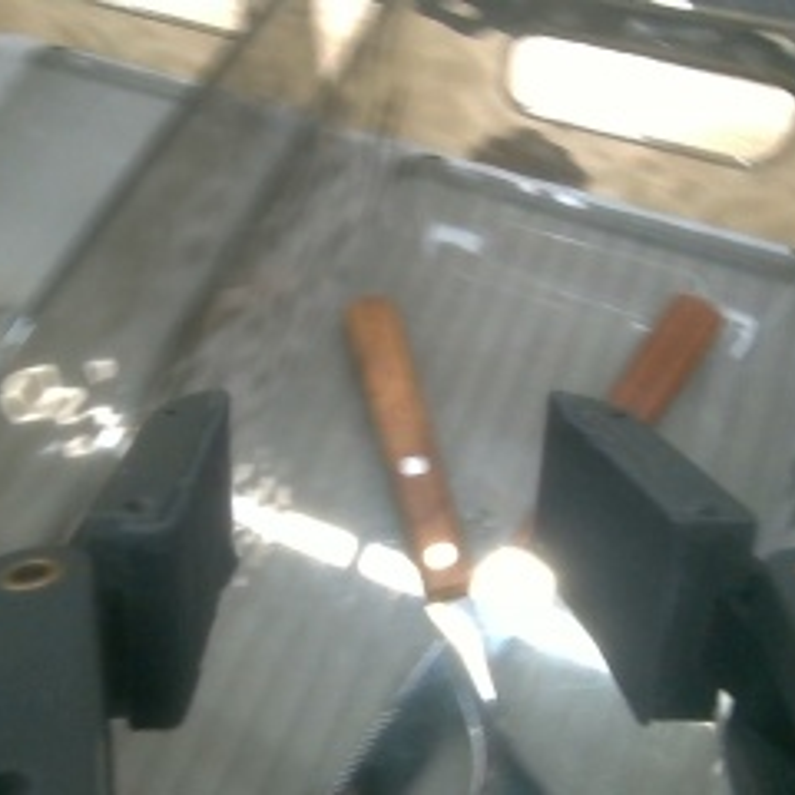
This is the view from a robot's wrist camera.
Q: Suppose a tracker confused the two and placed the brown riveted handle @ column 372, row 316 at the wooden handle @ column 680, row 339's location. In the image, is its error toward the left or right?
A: right
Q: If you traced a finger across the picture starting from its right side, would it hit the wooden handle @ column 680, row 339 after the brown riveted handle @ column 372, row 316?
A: no
